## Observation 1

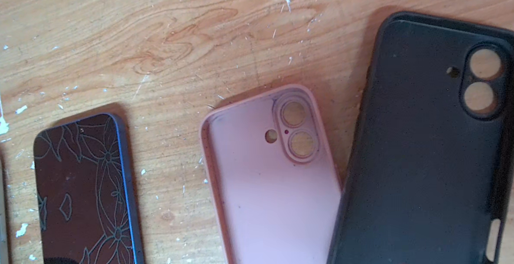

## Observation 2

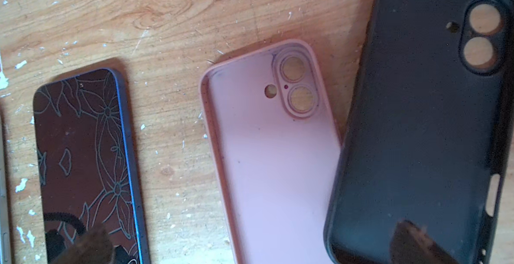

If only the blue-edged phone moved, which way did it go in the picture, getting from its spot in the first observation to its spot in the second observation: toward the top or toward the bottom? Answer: Toward the top.
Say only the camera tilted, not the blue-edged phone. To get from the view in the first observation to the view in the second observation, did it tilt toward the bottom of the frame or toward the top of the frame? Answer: Toward the bottom of the frame.
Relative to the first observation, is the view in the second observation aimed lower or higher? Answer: Lower.
